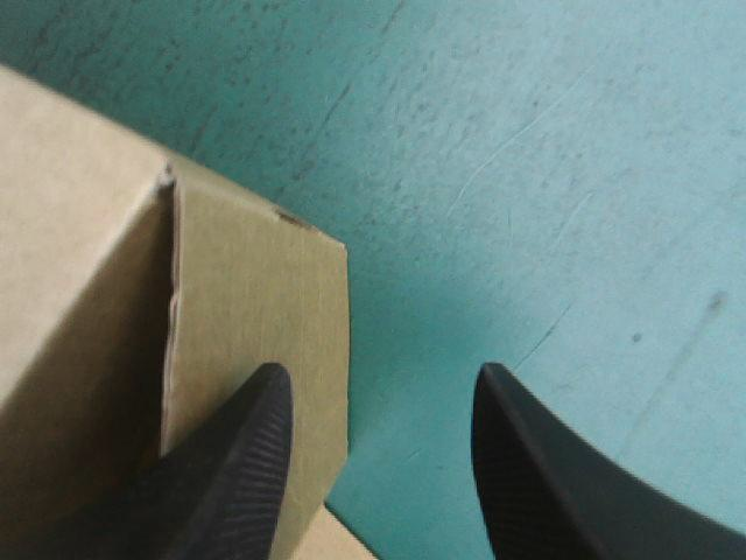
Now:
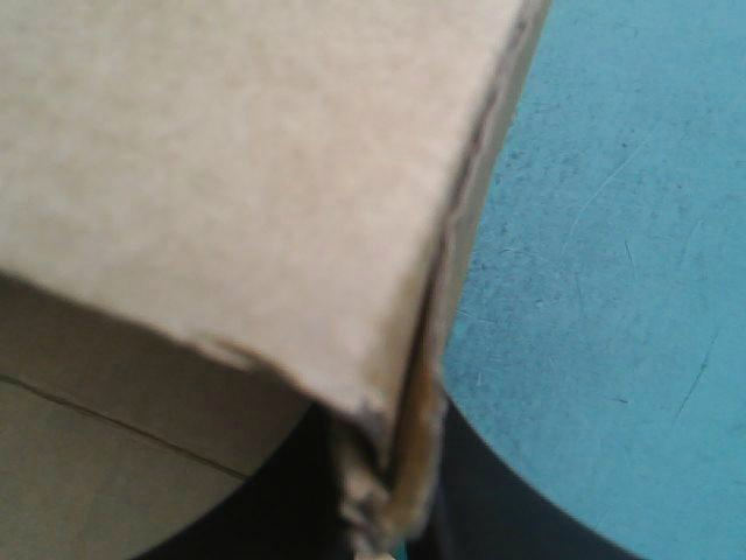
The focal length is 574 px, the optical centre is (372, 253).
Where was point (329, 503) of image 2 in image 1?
on the gripper
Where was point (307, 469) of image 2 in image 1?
on the gripper
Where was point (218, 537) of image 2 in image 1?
on the gripper
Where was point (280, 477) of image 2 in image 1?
on the gripper
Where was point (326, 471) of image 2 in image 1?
on the gripper
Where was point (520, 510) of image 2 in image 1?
on the gripper
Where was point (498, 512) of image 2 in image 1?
on the gripper
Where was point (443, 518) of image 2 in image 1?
on the gripper
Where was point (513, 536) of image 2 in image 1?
on the gripper
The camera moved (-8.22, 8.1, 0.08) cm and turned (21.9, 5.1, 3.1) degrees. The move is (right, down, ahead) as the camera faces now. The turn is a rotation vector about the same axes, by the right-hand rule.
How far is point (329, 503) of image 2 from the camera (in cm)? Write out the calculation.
Match in image 1: it moves with the camera, so can't triangulate
Depth ~ 7.2 cm
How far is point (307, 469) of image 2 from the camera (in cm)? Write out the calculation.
Match in image 1: it moves with the camera, so can't triangulate
Depth ~ 8.0 cm
